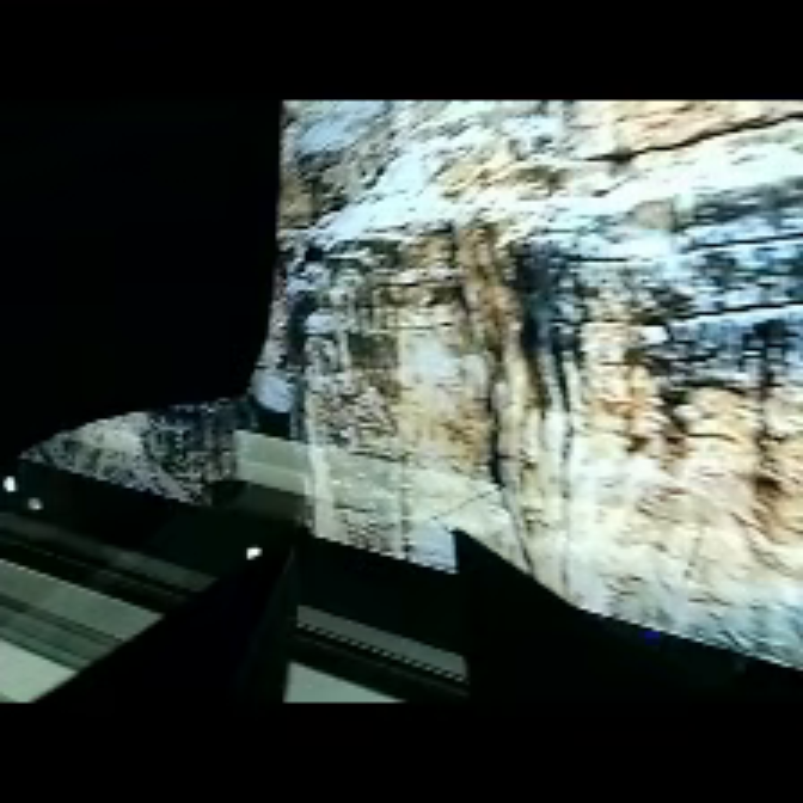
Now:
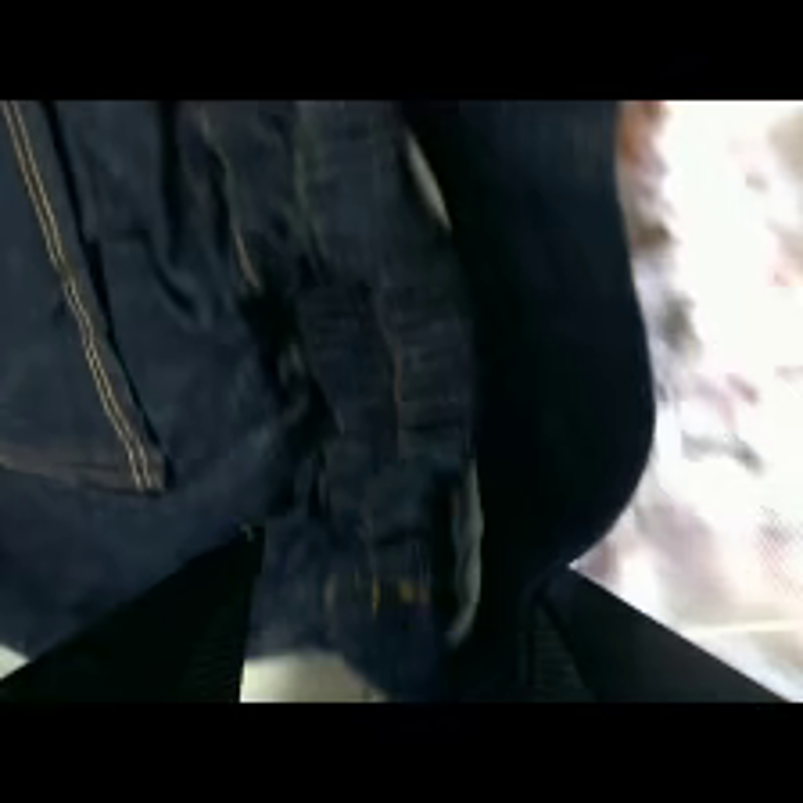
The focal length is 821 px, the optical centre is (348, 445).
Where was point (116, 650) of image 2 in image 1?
on the gripper
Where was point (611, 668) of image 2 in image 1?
on the gripper
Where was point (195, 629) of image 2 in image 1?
on the gripper
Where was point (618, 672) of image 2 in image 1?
on the gripper
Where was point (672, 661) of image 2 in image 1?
on the gripper
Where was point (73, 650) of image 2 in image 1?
on the gripper
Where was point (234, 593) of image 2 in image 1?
on the gripper
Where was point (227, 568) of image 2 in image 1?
on the gripper
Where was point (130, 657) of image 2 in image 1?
on the gripper
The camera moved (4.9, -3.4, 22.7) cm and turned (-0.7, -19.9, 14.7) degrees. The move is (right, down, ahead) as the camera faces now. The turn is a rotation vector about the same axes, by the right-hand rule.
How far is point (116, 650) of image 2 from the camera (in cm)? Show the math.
Same point in image 1: it moves with the camera, so can't triangulate
Depth by eye ≈ 11.1 cm
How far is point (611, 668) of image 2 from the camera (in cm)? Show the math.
Same point in image 1: it moves with the camera, so can't triangulate
Depth by eye ≈ 10.8 cm
